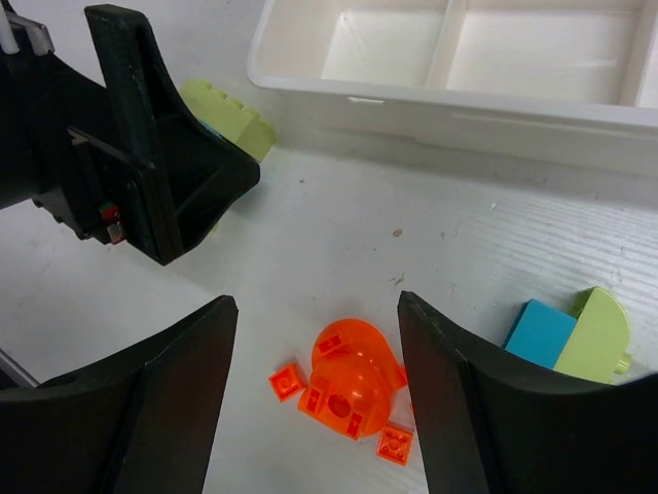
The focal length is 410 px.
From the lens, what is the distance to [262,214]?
0.26 metres

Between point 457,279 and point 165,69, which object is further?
point 457,279

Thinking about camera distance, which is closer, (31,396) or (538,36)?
(31,396)

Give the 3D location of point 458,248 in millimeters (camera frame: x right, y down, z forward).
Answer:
(68, -1, 216)

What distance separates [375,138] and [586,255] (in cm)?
12.8

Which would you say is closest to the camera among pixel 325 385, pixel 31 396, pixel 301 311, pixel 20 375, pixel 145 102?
pixel 31 396

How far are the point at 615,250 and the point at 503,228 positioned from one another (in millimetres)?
51

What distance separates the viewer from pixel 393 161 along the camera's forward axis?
0.24 meters

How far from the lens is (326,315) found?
23.6cm

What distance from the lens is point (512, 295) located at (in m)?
0.20

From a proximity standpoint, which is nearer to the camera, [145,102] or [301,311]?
[145,102]

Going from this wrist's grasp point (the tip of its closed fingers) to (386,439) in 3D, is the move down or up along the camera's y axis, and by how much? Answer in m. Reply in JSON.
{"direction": "down", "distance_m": 0.080}

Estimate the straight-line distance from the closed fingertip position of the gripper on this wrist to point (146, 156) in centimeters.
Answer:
8.5

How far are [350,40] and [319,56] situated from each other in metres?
0.02

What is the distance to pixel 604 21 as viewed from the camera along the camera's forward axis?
203 mm

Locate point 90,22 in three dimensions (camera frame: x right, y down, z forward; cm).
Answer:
(-7.9, -7.5, 13.2)

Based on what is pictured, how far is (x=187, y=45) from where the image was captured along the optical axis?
31.1cm

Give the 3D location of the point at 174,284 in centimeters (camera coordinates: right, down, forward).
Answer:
(-10.7, 2.4, 27.8)

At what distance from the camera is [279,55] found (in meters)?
0.22

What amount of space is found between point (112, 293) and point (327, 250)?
0.17 meters

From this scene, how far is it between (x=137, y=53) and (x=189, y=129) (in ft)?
0.15

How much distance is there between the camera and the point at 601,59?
201mm

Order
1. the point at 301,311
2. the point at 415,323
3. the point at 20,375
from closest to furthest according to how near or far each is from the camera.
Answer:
the point at 415,323 < the point at 301,311 < the point at 20,375

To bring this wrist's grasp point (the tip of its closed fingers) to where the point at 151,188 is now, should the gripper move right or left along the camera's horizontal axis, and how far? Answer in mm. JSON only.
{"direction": "left", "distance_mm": 65}

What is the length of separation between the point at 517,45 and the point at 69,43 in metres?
0.38

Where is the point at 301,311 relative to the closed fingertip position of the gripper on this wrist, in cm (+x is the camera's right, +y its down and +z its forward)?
(-1.2, 1.7, 9.3)

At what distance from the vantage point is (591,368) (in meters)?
0.16
